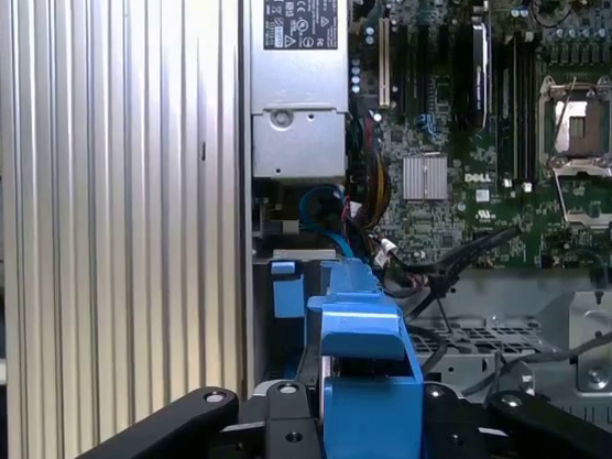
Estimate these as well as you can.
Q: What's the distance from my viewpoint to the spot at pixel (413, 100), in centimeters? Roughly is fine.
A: 43 centimetres
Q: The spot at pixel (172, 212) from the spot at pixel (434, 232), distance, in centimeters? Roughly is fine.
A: 27 centimetres
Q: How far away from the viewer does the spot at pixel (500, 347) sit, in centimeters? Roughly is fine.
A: 38 centimetres
